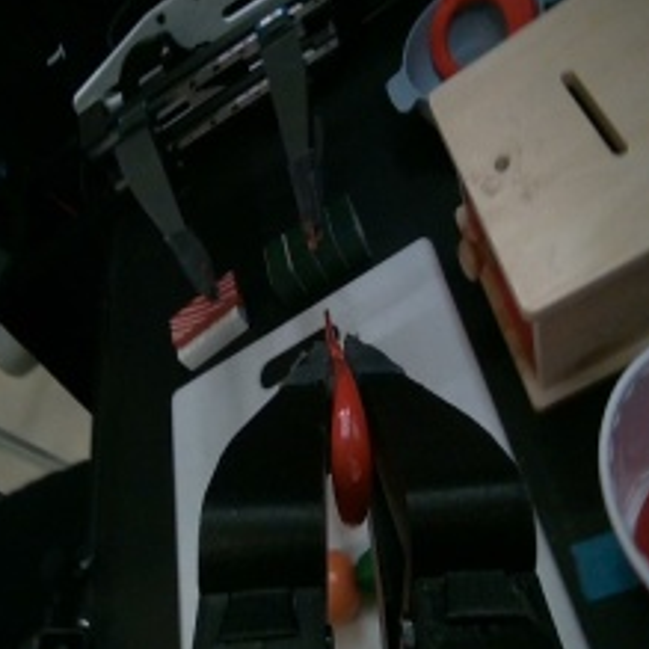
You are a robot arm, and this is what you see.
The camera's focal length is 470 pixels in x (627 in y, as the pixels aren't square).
further back: pixel 641,383 or pixel 111,351 ... Pixel 111,351
closest to lens, pixel 425,469 or pixel 608,594 ... Pixel 425,469
closer to viewer pixel 611,217 vs pixel 306,419 ... Pixel 306,419
pixel 306,419 → pixel 611,217 length ... 22.9 centimetres
Euclidean distance pixel 111,351 to pixel 241,451 ... 55.0 centimetres
camera range to pixel 241,451 ... 8.6 centimetres
